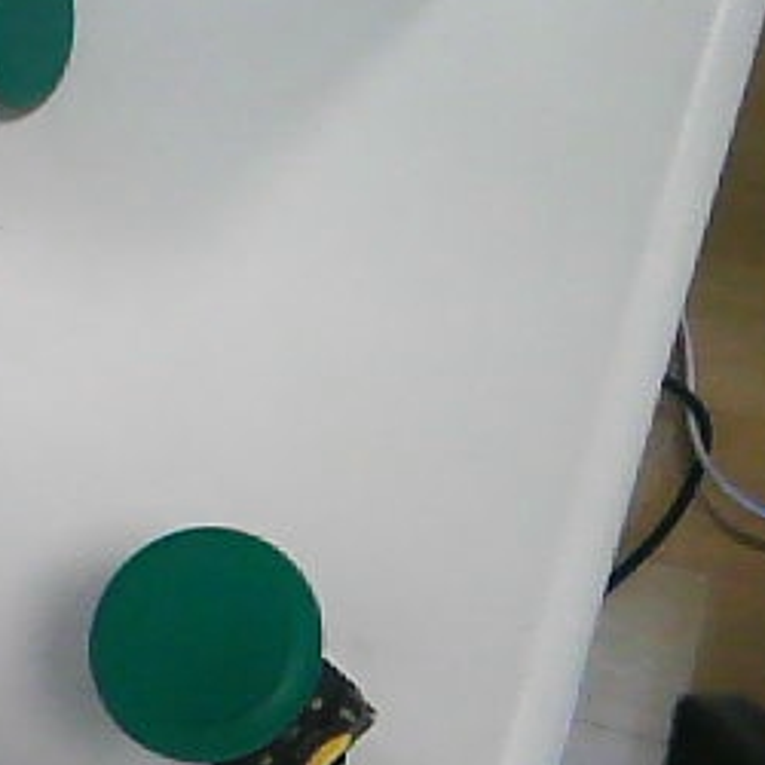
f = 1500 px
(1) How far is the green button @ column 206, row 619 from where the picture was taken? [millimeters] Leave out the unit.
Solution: 239
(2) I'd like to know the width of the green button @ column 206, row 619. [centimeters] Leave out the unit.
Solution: 3.7
